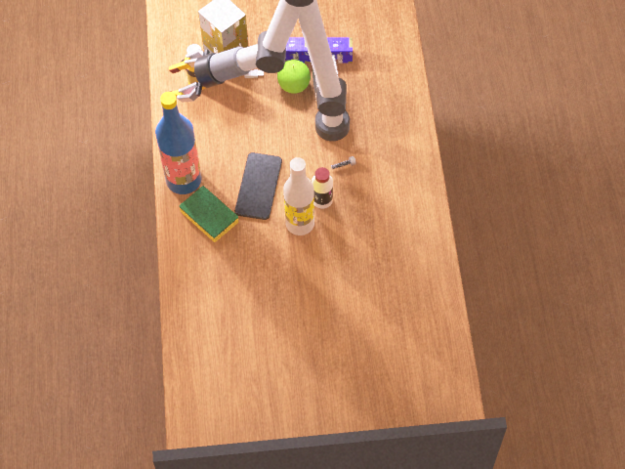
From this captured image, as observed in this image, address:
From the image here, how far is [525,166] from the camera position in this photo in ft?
12.32

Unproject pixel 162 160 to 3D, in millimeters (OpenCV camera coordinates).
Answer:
(-305, -150, 2664)

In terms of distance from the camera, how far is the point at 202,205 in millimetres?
2710

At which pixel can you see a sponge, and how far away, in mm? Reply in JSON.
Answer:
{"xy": [209, 213], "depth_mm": 2701}

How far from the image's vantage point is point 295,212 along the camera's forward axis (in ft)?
8.59

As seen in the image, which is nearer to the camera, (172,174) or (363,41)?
(172,174)

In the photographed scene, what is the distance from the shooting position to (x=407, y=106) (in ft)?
9.35

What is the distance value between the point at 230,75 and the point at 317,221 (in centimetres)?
35.5

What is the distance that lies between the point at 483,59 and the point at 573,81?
0.901 ft

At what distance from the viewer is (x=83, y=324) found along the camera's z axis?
3534 mm

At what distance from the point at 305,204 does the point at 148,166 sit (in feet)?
4.16

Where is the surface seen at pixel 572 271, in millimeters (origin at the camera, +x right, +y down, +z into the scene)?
(714, 100, 3593)

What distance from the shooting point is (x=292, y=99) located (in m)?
2.86

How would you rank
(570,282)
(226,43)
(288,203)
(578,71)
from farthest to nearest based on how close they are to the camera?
1. (578,71)
2. (570,282)
3. (226,43)
4. (288,203)

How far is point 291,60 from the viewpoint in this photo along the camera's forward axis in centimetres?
289.9

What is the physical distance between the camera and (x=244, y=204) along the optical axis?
8.952 feet

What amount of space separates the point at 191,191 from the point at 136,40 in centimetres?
136.1

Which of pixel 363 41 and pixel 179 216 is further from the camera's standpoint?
pixel 363 41
